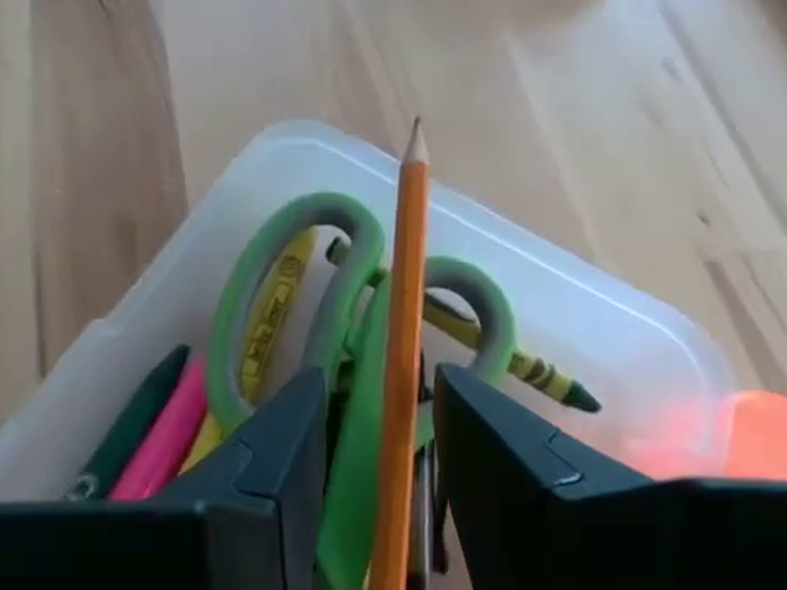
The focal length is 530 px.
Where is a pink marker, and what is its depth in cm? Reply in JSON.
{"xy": [158, 458], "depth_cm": 12.4}
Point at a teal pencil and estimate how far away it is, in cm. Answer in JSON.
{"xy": [95, 481], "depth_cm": 12.1}
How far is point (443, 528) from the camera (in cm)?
13.1
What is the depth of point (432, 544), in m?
0.124
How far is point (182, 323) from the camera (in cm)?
14.6
